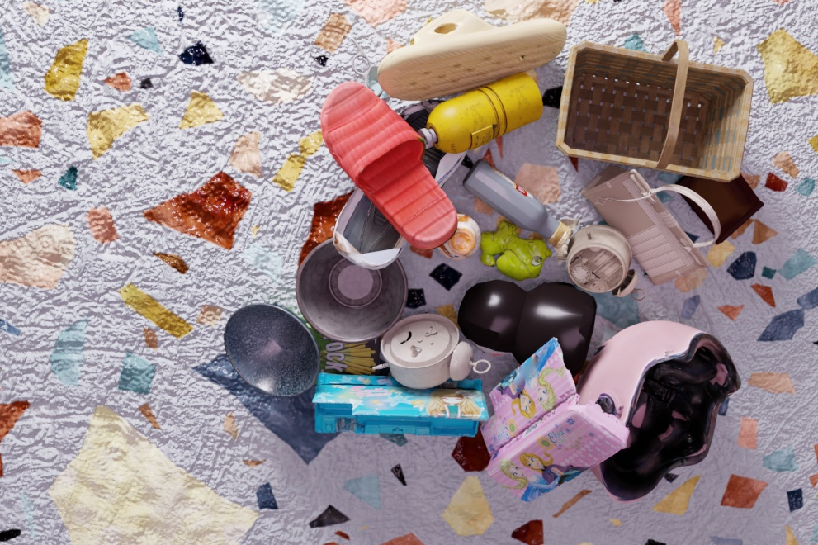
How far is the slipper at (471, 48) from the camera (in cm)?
99.8
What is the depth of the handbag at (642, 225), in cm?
100.4
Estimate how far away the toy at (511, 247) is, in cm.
106.8
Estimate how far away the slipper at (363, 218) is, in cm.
100.9
